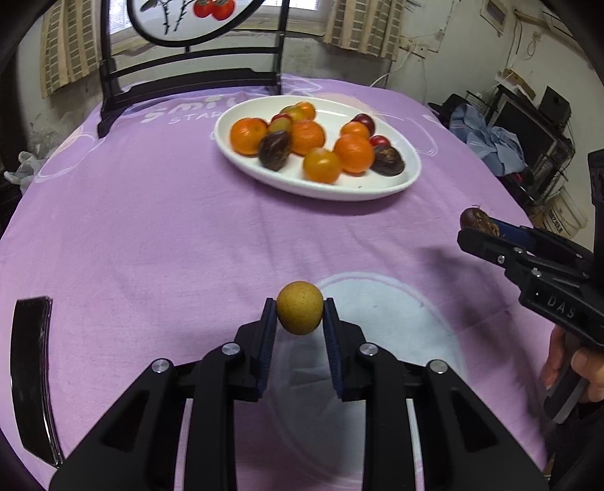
How far is point column 324, row 402 from me, looking through this camera in inches? 4.7 inches
Is point column 398, row 80 at less than 18 inches from the camera? no
What's the range from the camera to point column 111, row 282 in inches? 5.5 inches
Is point column 248, row 136 located more distant from the camera compared to point column 465, row 95? no
Give me the depth of point column 410, row 277. Give it in inches. 7.2 inches
I'd like the distance from the camera to point column 105, row 198. Give it in inches. 7.2 inches
